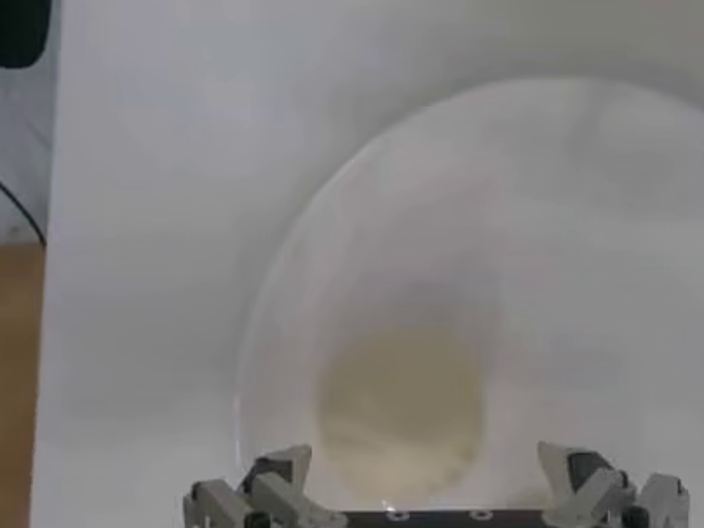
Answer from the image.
**Question:** Between the bun at (399, 406) and the plate at (675, 257), what's the distance?
**Answer:** Measured in 3D, the distance from the bun to the plate is 0.161 m.

**Question:** How wide do my fingers need to spread to hold the bun?
**Answer:** The width of the bun is 0.076 m.

